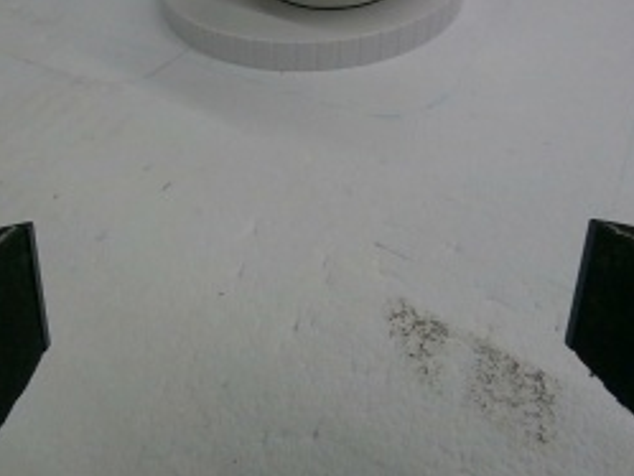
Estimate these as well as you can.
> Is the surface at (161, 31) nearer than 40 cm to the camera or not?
Yes
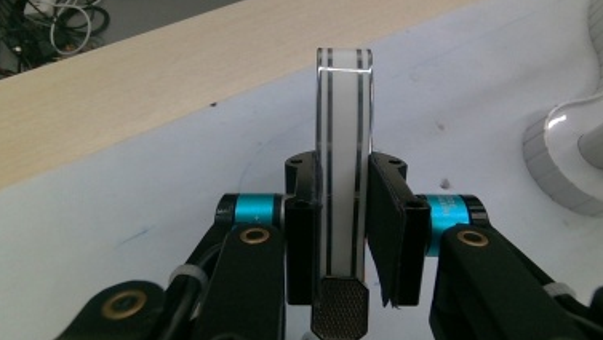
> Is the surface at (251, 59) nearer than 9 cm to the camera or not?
No
